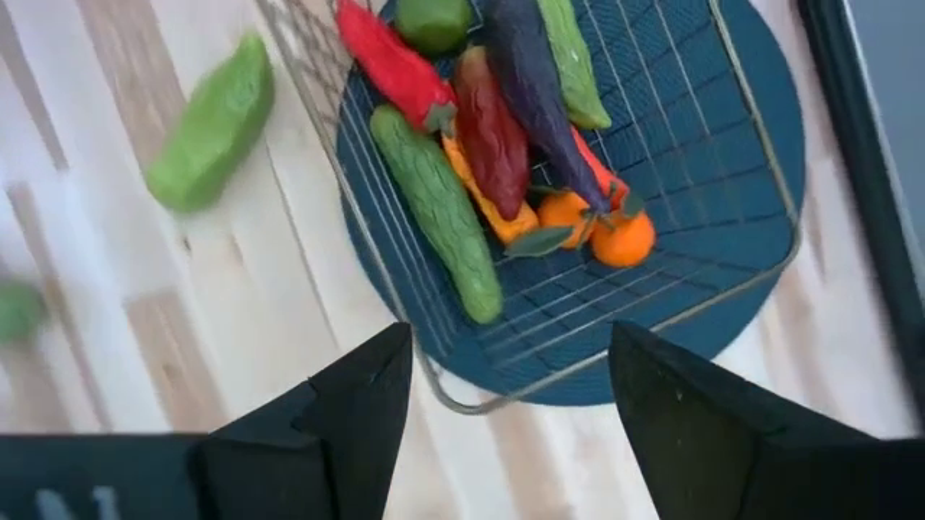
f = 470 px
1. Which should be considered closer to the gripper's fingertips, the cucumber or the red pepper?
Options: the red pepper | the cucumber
the cucumber
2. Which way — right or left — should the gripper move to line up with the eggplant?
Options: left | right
right
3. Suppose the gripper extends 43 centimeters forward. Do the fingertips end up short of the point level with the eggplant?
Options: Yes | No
No
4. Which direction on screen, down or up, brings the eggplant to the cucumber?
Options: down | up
down
